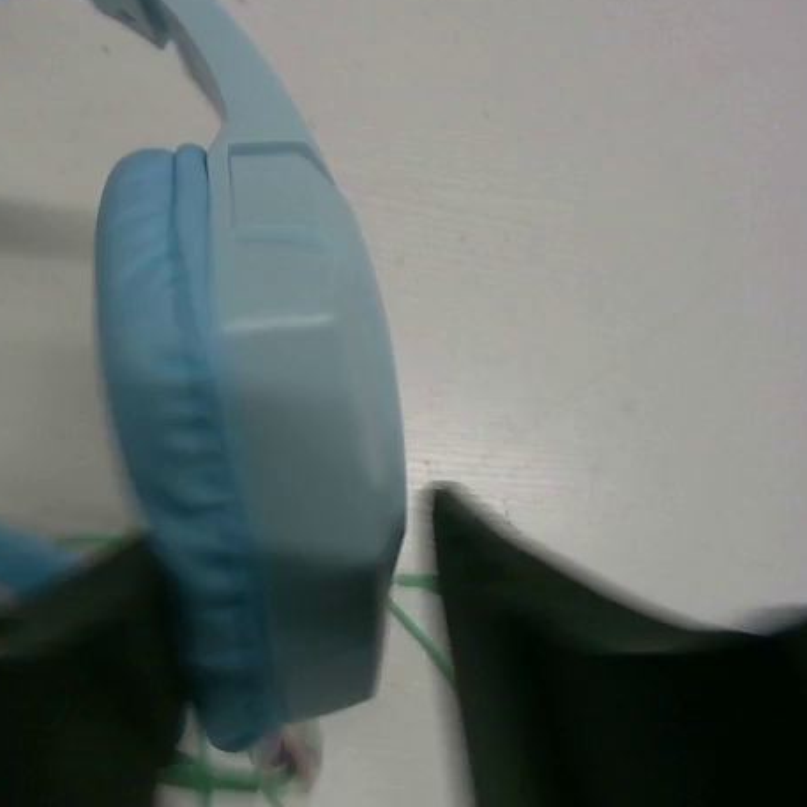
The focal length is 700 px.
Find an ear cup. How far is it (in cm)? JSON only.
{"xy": [152, 232], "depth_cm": 10.8}
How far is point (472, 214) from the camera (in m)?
0.35
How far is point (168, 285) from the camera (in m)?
0.10
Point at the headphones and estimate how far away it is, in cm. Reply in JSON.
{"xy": [246, 361], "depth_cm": 9.9}
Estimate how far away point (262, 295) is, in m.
0.10
